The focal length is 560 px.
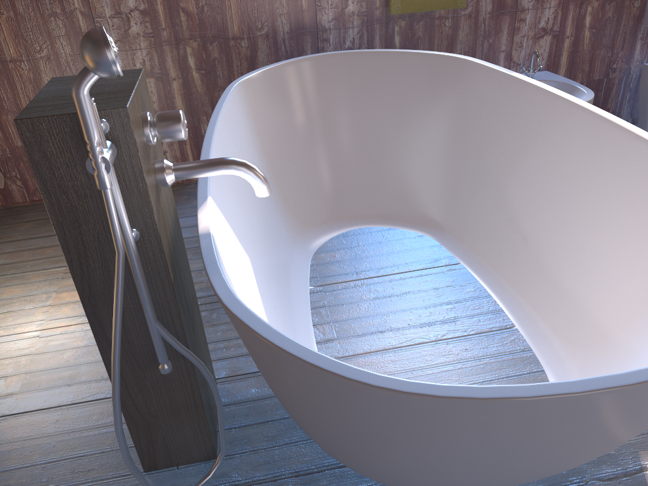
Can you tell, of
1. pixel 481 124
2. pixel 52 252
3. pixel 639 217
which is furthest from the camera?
pixel 52 252

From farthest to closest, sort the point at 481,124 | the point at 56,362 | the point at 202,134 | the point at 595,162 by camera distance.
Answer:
1. the point at 202,134
2. the point at 481,124
3. the point at 56,362
4. the point at 595,162

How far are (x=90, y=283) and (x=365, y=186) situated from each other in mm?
1540

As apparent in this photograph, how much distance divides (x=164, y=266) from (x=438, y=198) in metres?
1.49

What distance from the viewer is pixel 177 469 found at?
57.5 inches

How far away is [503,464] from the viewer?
3.25 ft

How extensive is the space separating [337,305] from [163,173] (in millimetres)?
987

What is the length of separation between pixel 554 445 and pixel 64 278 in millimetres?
1950

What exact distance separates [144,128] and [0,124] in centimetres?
200

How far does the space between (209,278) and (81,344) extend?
1087 millimetres

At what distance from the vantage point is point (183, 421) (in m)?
1.39

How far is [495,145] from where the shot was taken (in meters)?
2.09

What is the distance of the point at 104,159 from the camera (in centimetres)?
93

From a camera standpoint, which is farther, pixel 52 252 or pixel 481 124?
pixel 52 252

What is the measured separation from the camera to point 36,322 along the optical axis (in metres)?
2.02

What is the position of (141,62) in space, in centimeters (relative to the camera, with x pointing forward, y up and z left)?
(262, 84, 85)

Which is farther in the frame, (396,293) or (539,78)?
(539,78)

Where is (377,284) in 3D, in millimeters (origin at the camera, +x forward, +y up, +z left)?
(2083, -154, -198)

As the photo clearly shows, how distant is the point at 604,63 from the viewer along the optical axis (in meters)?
3.00

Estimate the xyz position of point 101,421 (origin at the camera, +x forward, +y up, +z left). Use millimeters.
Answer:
(1611, -513, 638)

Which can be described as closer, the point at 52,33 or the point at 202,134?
the point at 52,33

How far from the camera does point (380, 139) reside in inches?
97.1

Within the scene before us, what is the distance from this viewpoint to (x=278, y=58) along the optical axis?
2.71m
